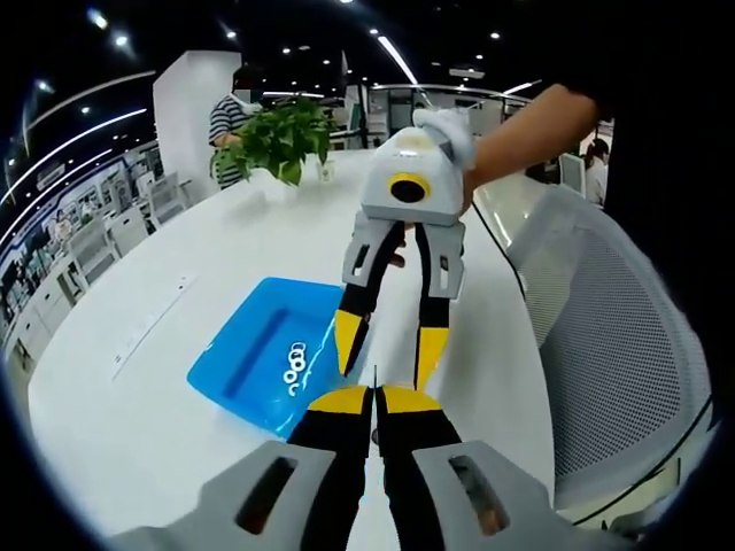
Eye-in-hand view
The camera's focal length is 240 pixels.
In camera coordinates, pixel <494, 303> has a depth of 30.4 centimeters.
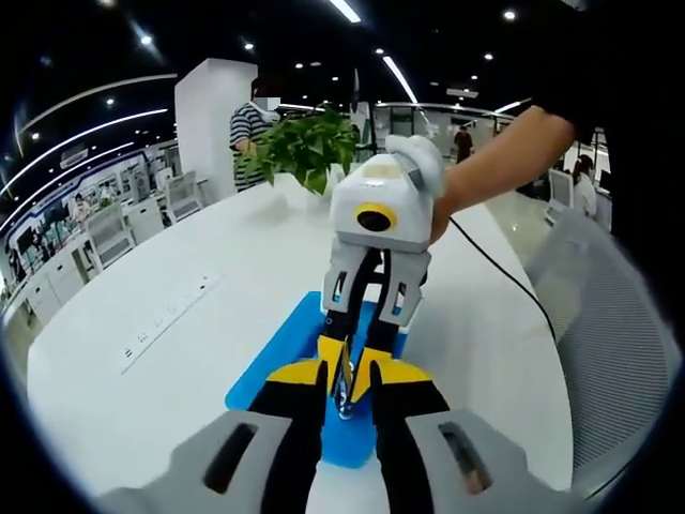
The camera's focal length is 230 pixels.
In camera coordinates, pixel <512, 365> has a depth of 19.3 centimeters.
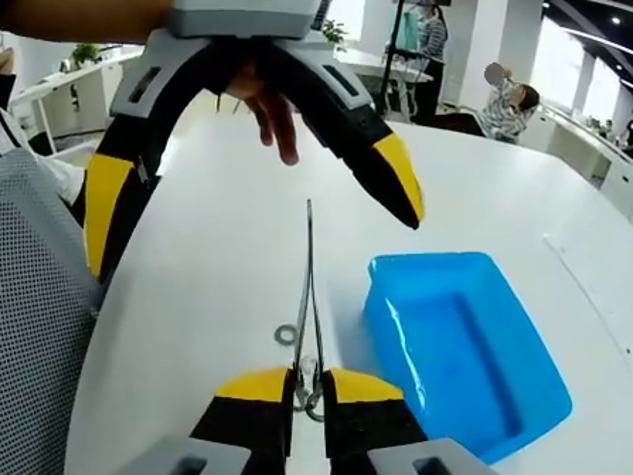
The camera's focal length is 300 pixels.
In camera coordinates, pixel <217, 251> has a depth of 28.6 centimeters.
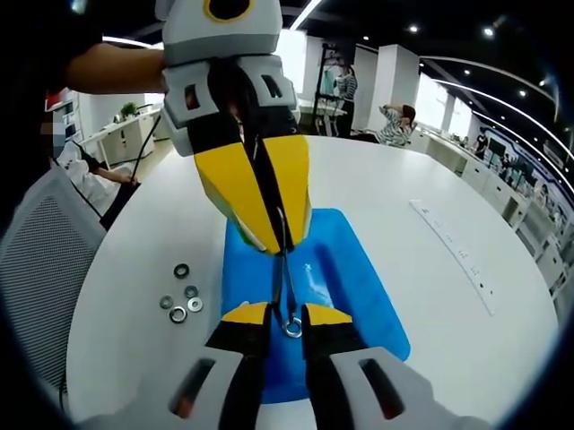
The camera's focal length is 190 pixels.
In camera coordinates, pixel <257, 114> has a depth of 8.1 centimeters.
